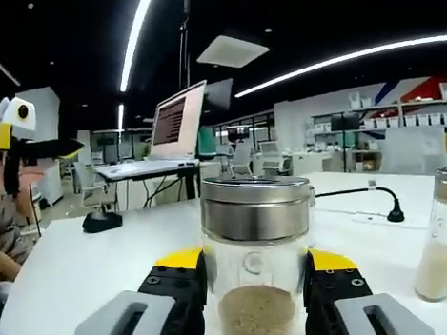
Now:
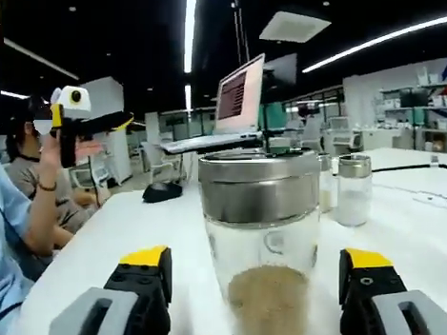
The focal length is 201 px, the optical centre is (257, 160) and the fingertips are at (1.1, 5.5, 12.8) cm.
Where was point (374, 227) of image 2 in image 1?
[320, 247]
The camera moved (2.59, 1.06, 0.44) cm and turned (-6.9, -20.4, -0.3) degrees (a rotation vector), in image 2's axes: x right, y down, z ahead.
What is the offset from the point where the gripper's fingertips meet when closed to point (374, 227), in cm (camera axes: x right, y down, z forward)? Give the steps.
In image 1: (320, 247)
Lens distortion: too large to triangulate
Depth by eye ≈ 22.0 cm
Right of the camera ≈ 15.3 cm
Down from the camera ≈ 8.9 cm
Offset = (right, down, depth) - fingertips = (15.3, 8.9, 22.0) - (1.1, 5.5, 12.8) = (14.2, 3.4, 9.2) cm
Would closing now pinch that exact spot? no
